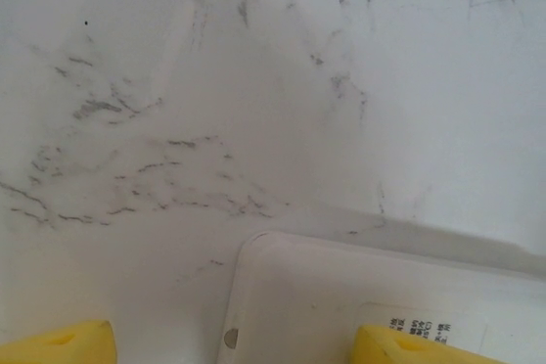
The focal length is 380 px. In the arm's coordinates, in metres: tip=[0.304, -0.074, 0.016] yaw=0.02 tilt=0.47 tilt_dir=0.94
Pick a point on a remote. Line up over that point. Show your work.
Remote: at (331, 308)
Where the gripper would land: (235, 342)
Error right in the image ≈ 0.020 m
Error up in the image ≈ 0.011 m
Image right, in the arm's axes = (cos(yaw), sin(yaw)) = (cos(0.02), sin(0.02)) = (1.000, 0.020)
Image up, in the arm's axes = (-sin(yaw), cos(yaw)) = (-0.020, 1.000)
Move = error right · image right + error up · image up = 0.020 · (1.000, 0.020) + 0.011 · (-0.020, 1.000) = (0.020, 0.011) m
New position = tip + move = (0.304, -0.074) + (0.020, 0.011) = (0.324, -0.063) m
Distance to move = √(0.020² + 0.011²) = 0.023 m
Lined up before moving (within 0.02 m)? 0.023 ≥ 0.02, so no
